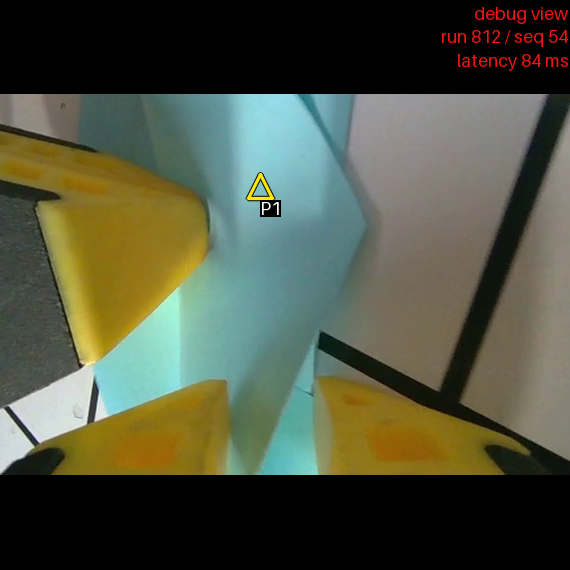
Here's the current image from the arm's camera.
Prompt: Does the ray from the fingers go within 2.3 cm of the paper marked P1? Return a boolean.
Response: False

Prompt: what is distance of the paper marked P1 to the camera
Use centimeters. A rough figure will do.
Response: 10 cm.

